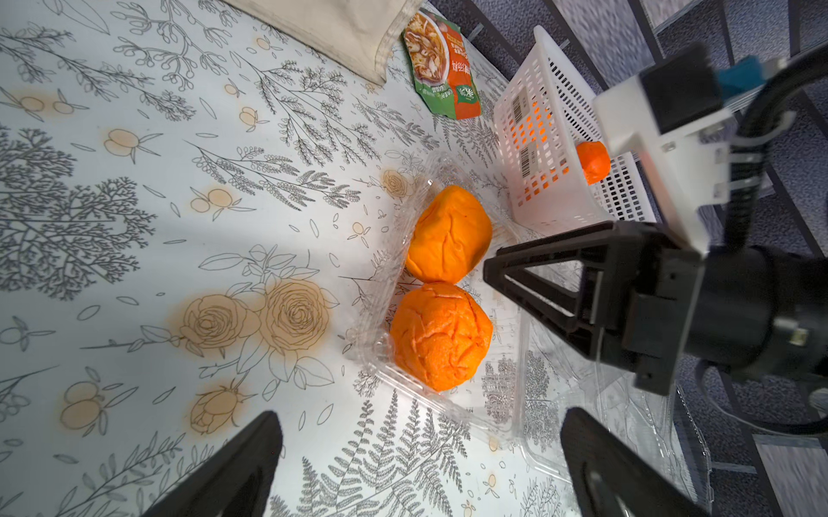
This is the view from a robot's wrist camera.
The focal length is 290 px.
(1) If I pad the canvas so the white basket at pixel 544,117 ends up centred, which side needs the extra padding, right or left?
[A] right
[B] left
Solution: A
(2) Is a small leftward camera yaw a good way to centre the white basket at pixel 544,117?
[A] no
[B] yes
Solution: A
